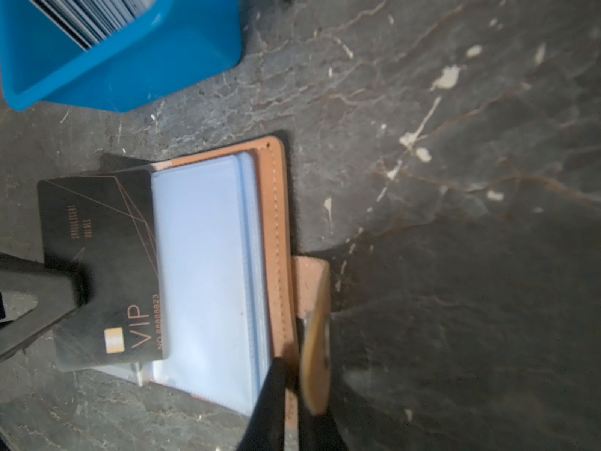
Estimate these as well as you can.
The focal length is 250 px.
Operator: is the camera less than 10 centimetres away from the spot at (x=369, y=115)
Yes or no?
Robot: Yes.
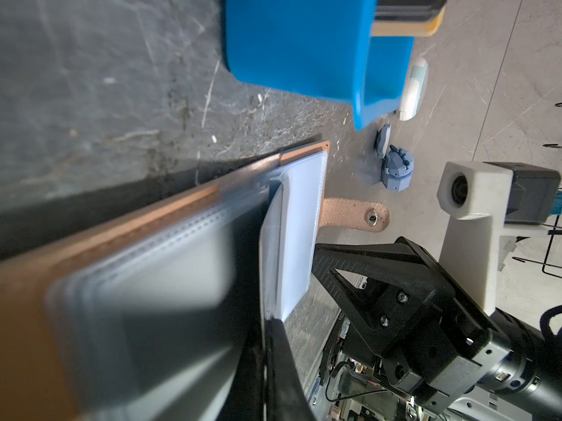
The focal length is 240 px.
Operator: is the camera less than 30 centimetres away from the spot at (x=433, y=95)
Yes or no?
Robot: No.
